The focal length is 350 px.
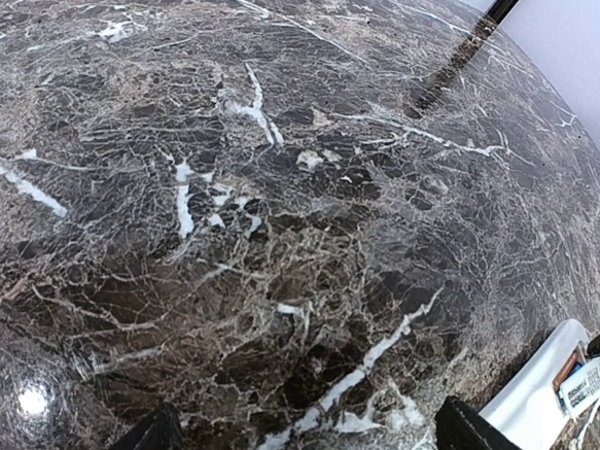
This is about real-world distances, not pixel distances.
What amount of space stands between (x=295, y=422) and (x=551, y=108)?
21.88 inches

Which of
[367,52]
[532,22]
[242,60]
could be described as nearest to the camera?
[242,60]

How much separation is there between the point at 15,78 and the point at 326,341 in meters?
0.222

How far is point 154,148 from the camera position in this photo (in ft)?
0.516

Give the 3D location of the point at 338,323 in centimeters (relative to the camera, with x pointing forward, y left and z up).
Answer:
(14.6, -1.6, -4.2)

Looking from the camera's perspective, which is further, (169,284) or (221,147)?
(221,147)

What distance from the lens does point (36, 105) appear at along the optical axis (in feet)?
0.474

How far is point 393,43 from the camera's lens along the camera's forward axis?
0.994 ft

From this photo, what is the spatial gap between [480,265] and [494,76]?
31.1 cm

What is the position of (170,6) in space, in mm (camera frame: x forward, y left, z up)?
(220, 98, 165)

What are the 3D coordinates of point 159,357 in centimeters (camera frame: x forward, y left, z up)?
(11.5, 5.1, -4.8)

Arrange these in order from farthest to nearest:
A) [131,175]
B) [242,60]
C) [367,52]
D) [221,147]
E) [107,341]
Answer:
[367,52], [242,60], [221,147], [131,175], [107,341]

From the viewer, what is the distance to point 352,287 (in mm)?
157

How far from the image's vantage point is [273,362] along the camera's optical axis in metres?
0.129

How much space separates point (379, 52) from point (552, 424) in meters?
0.305

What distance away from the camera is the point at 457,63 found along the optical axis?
13.48 inches

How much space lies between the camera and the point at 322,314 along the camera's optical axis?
14.6cm

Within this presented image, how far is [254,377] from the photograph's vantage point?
0.407 ft

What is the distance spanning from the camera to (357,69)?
0.252 metres

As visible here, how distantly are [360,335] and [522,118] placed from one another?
1.149ft

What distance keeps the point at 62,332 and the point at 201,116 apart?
4.90 inches

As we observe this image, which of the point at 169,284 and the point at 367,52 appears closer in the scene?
the point at 169,284

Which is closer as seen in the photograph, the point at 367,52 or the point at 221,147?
the point at 221,147
